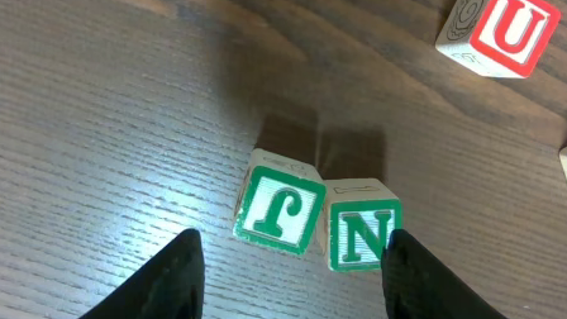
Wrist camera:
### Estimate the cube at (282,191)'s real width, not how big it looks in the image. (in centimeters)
3.1

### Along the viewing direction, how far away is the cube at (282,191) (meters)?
0.157

